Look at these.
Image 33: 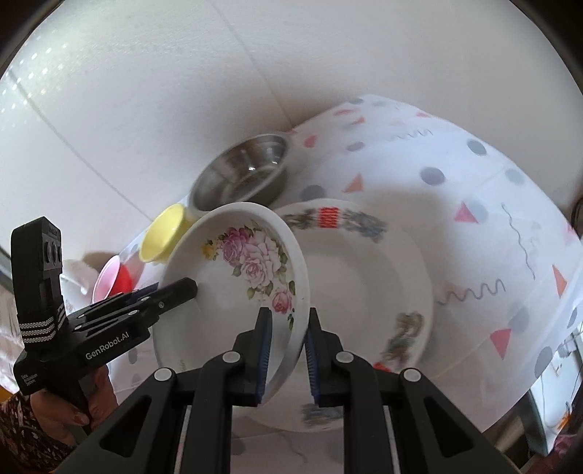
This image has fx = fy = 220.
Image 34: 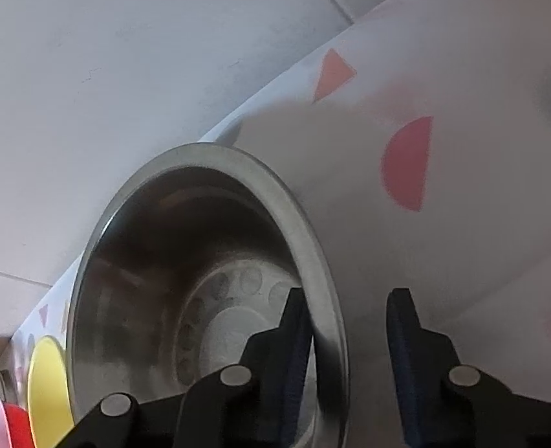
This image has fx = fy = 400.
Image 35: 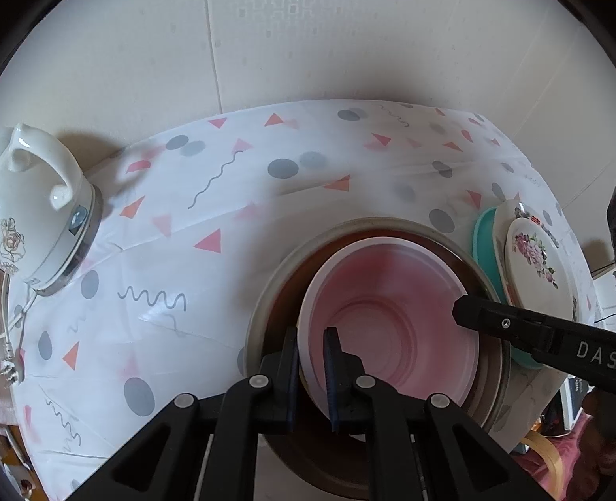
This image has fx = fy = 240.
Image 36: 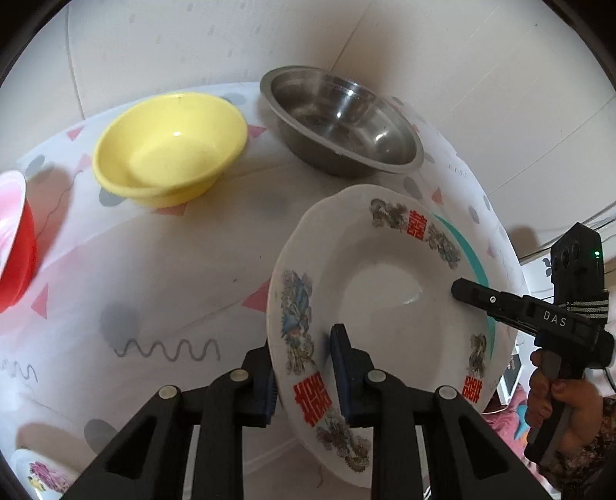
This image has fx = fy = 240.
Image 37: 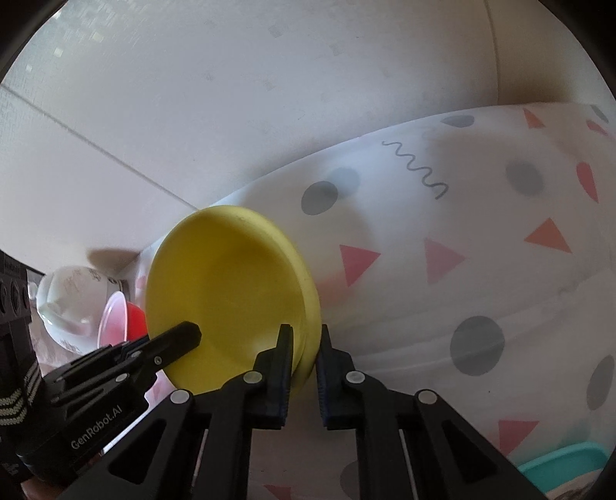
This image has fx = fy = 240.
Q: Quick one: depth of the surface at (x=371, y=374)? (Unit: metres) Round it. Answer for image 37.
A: 0.14
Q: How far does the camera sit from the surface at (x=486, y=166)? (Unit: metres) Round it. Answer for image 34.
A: 0.14
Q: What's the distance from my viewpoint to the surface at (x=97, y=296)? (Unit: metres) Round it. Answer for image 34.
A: 0.21
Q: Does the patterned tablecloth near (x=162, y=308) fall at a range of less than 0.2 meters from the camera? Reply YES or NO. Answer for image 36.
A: YES.
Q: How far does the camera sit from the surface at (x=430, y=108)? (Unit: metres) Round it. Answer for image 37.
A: 0.18
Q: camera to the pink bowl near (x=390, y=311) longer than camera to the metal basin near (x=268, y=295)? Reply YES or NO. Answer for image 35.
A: YES.
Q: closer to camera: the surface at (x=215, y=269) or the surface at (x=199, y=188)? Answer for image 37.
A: surface at (x=215, y=269)
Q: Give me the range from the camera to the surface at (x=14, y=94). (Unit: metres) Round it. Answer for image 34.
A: 0.22
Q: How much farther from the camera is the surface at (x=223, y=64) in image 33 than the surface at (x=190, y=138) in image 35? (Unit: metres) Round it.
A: 0.05
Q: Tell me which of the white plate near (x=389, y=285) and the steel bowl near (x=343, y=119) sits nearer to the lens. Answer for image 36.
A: white plate
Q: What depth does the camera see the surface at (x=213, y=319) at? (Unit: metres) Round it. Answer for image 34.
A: 0.21
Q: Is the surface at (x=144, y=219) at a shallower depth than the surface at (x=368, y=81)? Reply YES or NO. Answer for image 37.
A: NO.
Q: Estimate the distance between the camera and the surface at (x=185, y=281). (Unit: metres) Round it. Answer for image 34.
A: 0.22
